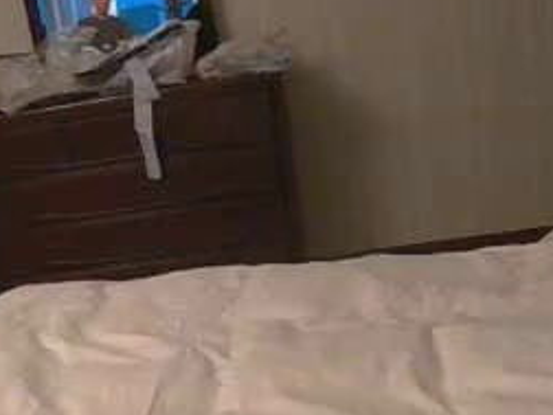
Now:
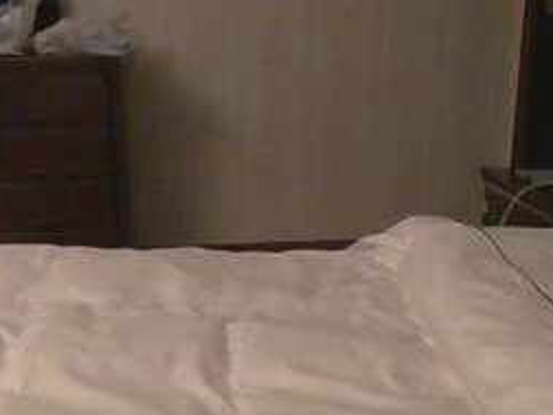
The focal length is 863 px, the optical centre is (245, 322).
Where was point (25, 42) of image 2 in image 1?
[189, 70]
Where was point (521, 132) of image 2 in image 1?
out of view
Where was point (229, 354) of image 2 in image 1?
[440, 360]
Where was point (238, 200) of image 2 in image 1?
[407, 201]
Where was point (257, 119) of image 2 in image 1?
[421, 117]
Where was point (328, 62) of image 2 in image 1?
[490, 49]
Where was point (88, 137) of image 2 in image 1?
[256, 154]
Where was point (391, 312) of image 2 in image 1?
out of view
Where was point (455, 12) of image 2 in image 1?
out of view
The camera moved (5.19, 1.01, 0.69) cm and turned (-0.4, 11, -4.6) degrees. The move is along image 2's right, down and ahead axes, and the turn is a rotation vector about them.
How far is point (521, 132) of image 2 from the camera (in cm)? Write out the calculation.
Same point in image 1: out of view, so can't triangulate
Depth by eye ~ 346.5 cm
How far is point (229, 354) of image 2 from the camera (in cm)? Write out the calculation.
Same point in image 1: (440, 360)
Lens distortion: small
Without the rotation = (440, 360) rotated by (0.4, -11, 4.6) degrees = (268, 362)
Disparity in x = 268 - 229 = 39 px
Pixels from centre = 268 - 245 = 23 px
Depth = (focal length * move right - pixels from centre * move ahead) / disparity = (863 * 5.19 - 23 * 0.69) / 39 = (4478.97 - 15.87) / 39 = 4463.1 / 39 = 114.4 cm
